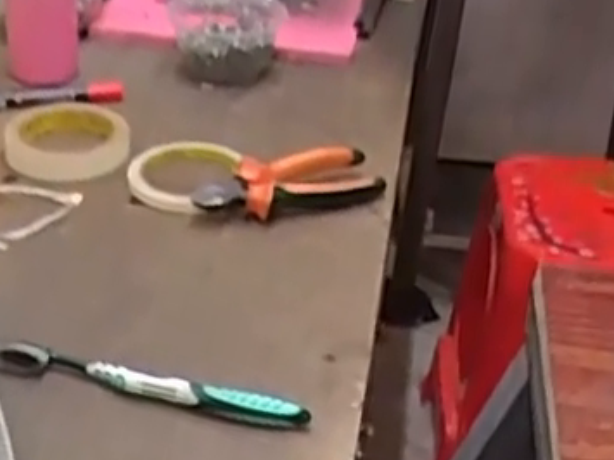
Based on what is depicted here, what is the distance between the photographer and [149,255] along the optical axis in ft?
2.346

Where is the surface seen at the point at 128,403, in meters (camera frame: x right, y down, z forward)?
(-0.101, 0.098, 0.599)

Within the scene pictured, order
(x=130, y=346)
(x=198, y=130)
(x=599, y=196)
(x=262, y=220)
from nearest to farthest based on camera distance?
1. (x=130, y=346)
2. (x=262, y=220)
3. (x=198, y=130)
4. (x=599, y=196)

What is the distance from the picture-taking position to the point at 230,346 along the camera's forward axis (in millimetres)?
656

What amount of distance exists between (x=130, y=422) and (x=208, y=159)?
298mm

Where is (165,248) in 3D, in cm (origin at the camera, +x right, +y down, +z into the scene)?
(-9.8, 1.2, 72.6)

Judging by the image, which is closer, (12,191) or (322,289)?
(322,289)

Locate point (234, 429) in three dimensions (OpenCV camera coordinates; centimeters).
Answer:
(-4.0, 11.0, 58.5)

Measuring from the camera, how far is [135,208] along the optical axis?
78.5cm

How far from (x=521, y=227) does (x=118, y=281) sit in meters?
0.735

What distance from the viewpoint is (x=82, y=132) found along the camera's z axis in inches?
34.05

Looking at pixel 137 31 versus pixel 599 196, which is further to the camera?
pixel 599 196

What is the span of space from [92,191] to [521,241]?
2.187 feet

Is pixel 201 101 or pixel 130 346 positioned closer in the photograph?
pixel 130 346

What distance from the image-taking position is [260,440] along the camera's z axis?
0.582 m

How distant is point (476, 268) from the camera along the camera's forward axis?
150.4 cm

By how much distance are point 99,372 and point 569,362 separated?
0.316 m

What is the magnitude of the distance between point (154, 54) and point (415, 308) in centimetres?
96.5

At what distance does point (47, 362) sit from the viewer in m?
0.612

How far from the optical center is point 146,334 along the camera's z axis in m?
0.660

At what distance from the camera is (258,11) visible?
1083 mm

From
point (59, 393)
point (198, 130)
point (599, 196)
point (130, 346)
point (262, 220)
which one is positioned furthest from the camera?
point (599, 196)

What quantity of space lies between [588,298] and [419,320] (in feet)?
3.539
